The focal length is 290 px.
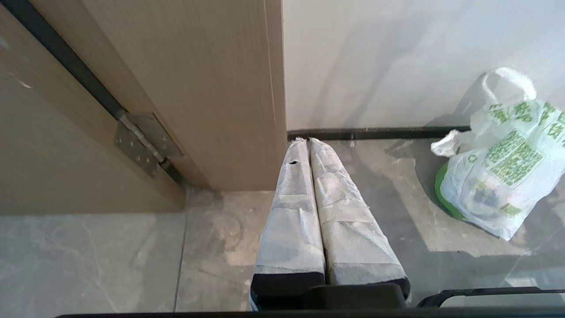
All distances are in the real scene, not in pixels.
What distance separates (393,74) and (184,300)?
2.183 feet

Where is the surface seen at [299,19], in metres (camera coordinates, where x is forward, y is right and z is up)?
(0.474, 0.027, 0.240)

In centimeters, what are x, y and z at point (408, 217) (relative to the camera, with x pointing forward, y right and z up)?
(71.7, 31.4, -13.1)

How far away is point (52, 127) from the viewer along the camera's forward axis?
36.6 cm

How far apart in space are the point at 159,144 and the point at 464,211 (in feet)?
2.194

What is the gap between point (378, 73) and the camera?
1.940ft

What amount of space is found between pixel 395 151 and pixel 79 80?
28.43 inches

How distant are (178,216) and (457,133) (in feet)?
2.252

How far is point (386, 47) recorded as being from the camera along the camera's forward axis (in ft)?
1.740

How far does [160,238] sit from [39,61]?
0.481 meters

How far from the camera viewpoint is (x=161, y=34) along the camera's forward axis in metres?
0.306

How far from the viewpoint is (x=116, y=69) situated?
0.363 meters

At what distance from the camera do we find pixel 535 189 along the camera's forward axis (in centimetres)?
59.1

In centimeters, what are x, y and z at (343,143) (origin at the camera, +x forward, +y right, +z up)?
(81.1, 17.1, 6.0)

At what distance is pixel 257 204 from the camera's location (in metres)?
0.738

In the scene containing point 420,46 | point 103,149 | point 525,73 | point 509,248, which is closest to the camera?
point 103,149

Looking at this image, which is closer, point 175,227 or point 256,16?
point 256,16

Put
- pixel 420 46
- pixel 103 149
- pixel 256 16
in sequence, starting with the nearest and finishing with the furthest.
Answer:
pixel 256 16, pixel 103 149, pixel 420 46

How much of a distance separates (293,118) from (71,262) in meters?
0.641

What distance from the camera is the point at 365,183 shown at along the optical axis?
75.8cm

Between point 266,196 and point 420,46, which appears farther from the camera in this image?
point 266,196

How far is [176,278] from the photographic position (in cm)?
65.6

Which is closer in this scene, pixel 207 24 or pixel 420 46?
pixel 207 24
